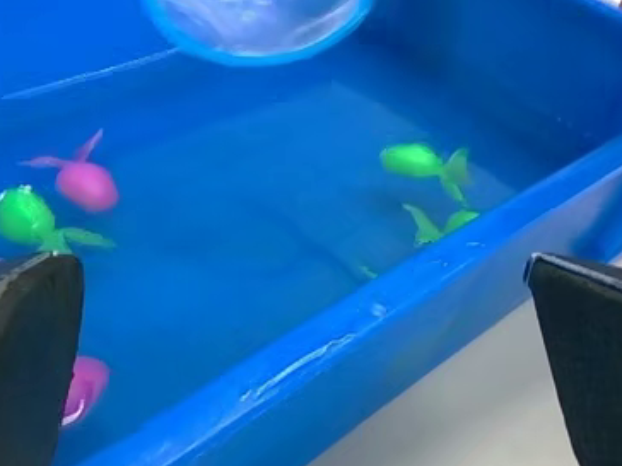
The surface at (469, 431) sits 0.222 meters from the camera.
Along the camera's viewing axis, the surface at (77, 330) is 0.097 meters out.
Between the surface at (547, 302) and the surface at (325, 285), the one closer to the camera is the surface at (547, 302).
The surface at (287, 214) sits 0.262 meters from the camera.
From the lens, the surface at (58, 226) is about 0.236 meters away.
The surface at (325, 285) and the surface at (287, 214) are 0.038 meters apart.
